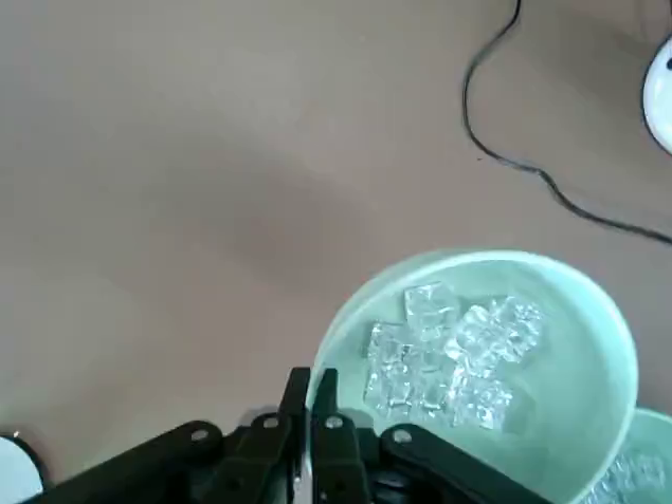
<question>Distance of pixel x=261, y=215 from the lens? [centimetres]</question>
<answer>46.5</answer>
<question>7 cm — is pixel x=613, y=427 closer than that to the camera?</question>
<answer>no</answer>
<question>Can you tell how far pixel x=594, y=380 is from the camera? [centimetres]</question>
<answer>16.1</answer>
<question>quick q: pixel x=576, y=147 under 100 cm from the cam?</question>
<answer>yes</answer>
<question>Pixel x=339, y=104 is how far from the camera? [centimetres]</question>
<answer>43.8</answer>
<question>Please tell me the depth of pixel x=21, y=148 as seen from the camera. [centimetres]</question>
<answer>52.6</answer>
